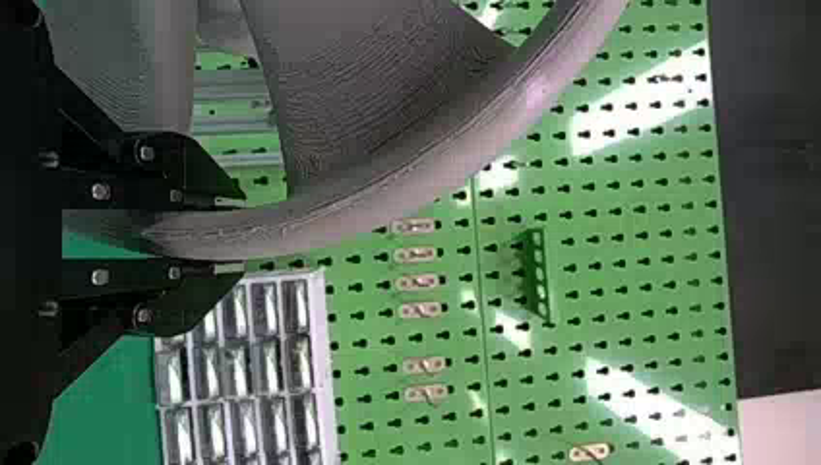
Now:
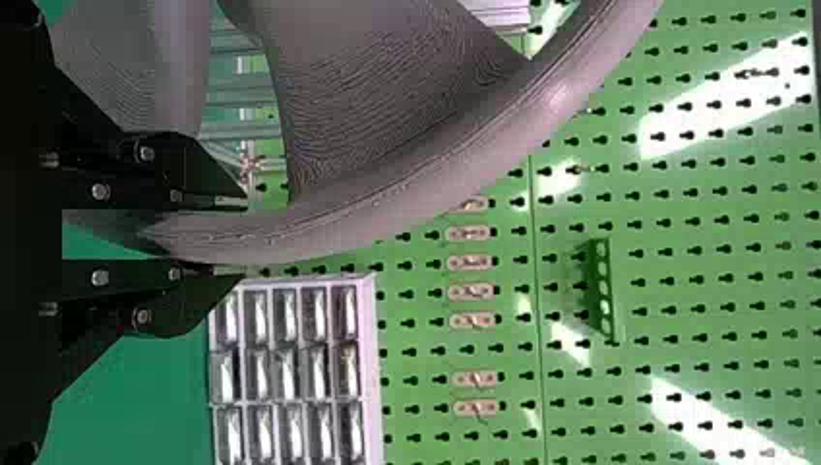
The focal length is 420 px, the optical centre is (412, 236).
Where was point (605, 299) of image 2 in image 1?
[541, 284]
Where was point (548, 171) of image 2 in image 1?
[489, 166]
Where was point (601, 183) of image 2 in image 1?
[535, 177]
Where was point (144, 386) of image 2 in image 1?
[86, 391]
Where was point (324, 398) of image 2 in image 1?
[277, 392]
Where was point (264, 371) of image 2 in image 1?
[214, 369]
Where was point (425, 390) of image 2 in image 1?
[376, 379]
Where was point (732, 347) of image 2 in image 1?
[650, 323]
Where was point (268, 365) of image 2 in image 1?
[218, 363]
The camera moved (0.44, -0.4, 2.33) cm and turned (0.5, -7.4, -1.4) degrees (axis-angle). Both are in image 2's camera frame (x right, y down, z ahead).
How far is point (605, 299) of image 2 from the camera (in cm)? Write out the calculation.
Same point in image 1: (541, 284)
Lens distortion: small
Without the rotation = (541, 284) rotated by (-0.5, 7.4, 1.4) degrees = (602, 294)
Shift in y = 294 - 299 = -5 px, too small to triangulate
Depth ≈ 66.7 cm
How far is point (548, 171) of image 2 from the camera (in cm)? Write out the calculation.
Same point in image 1: (489, 166)
Lens distortion: small
Without the rotation = (489, 166) rotated by (-0.5, 7.4, 1.4) degrees = (548, 170)
Shift in y = 170 - 171 = -1 px, too small to triangulate
Depth ≈ 72.4 cm
